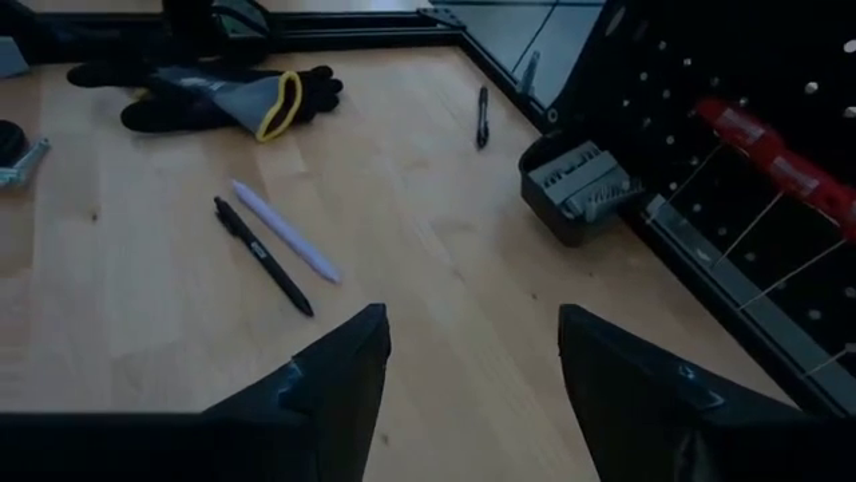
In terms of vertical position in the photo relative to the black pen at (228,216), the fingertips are further down.
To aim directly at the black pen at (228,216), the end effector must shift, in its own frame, down.
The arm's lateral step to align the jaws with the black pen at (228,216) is 7.1 inches left.
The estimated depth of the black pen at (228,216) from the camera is 14.3 inches.
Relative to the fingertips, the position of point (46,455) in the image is lower.
